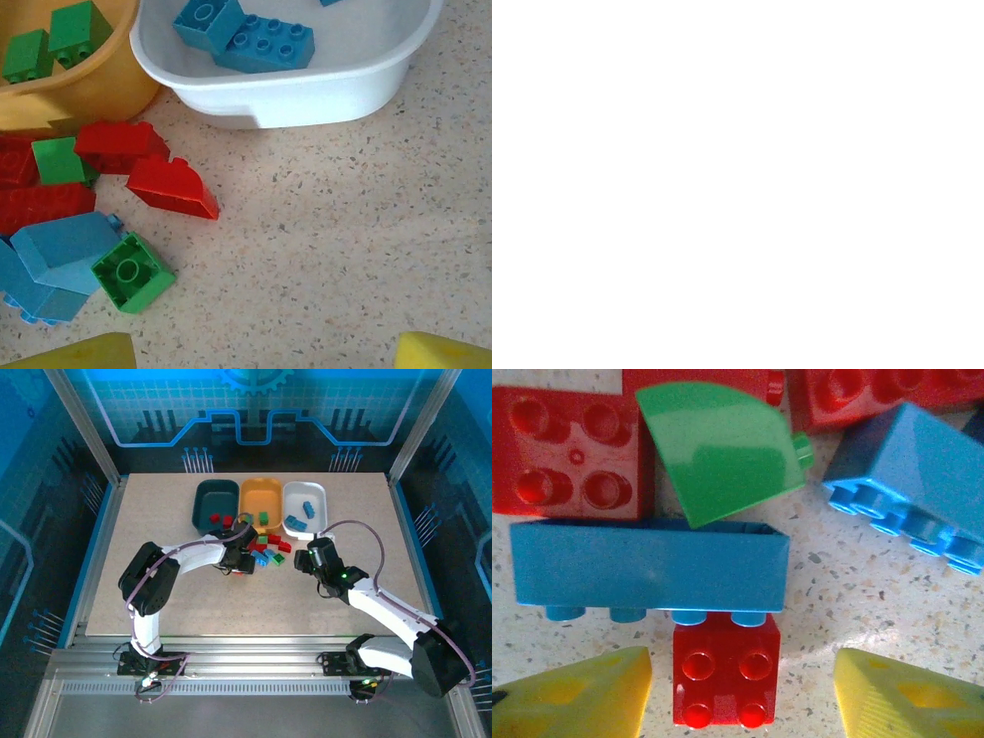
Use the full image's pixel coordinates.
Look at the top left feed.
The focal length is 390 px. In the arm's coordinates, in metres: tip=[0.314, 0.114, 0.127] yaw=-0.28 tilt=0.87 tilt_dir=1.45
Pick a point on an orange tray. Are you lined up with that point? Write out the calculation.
Orange tray: pixel (88, 84)
Where the gripper would land if it went straight down: (305, 362)
Gap right in the picture ≈ -0.110 m
Gap up in the picture ≈ 0.146 m
Picture right, in the arm's axes = (cos(yaw), sin(yaw)) = (cos(-0.28), sin(-0.28)) = (0.961, -0.276)
Picture up, in the arm's axes = (-sin(yaw), cos(yaw)) = (0.276, 0.961)
Move = gap right * picture right + gap up * picture up = -0.110 * (0.961, -0.276) + 0.146 * (0.276, 0.961) = (-0.065, 0.171) m
Goal = tip + move = (0.314, 0.114) + (-0.065, 0.171) = (0.249, 0.285) m
Length of the move = sqrt((-0.065)^2 + 0.171^2) = 0.183 m
Lined up (within 0.02 m)? 0.183 >= 0.02, so no
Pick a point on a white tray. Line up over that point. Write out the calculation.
White tray: pixel (336, 84)
Where the gripper would land if it went straight down: (305, 362)
Gap right in the picture ≈ 0.025 m
Gap up in the picture ≈ 0.125 m
Picture right, in the arm's axes = (cos(yaw), sin(yaw)) = (cos(-0.28), sin(-0.28)) = (0.961, -0.276)
Picture up, in the arm's axes = (-sin(yaw), cos(yaw)) = (0.276, 0.961)
Move = gap right * picture right + gap up * picture up = 0.025 * (0.961, -0.276) + 0.125 * (0.276, 0.961) = (0.059, 0.113) m
Goal = tip + move = (0.314, 0.114) + (0.059, 0.113) = (0.373, 0.227) m
Length of the move = sqrt(0.059^2 + 0.113^2) = 0.127 m
Lined up before moving (within 0.02 m)? 0.127 >= 0.02, so no
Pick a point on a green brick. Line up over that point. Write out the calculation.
Green brick: pixel (132, 273)
Where the gripper would land if it went straight down: (305, 362)
Gap right in the picture ≈ -0.095 m
Gap up in the picture ≈ 0.048 m
Picture right, in the arm's axes = (cos(yaw), sin(yaw)) = (cos(-0.28), sin(-0.28)) = (0.961, -0.276)
Picture up, in the arm's axes = (-sin(yaw), cos(yaw)) = (0.276, 0.961)
Move = gap right * picture right + gap up * picture up = -0.095 * (0.961, -0.276) + 0.048 * (0.276, 0.961) = (-0.078, 0.072) m
Goal = tip + move = (0.314, 0.114) + (-0.078, 0.072) = (0.236, 0.186) m
Length of the move = sqrt((-0.078)^2 + 0.072^2) = 0.106 m
Lined up before moving (within 0.02 m)? 0.106 >= 0.02, so no
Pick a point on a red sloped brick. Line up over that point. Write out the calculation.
Red sloped brick: pixel (172, 187)
Where the gripper would land if it went straight down: (305, 362)
Gap right in the picture ≈ -0.065 m
Gap up in the picture ≈ 0.089 m
Picture right, in the arm's axes = (cos(yaw), sin(yaw)) = (cos(-0.28), sin(-0.28)) = (0.961, -0.276)
Picture up, in the arm's axes = (-sin(yaw), cos(yaw)) = (0.276, 0.961)
Move = gap right * picture right + gap up * picture up = -0.065 * (0.961, -0.276) + 0.089 * (0.276, 0.961) = (-0.038, 0.103) m
Goal = tip + move = (0.314, 0.114) + (-0.038, 0.103) = (0.276, 0.217) m
Length of the move = sqrt((-0.038)^2 + 0.103^2) = 0.110 m
Lined up before moving (within 0.02 m)? 0.110 >= 0.02, so no
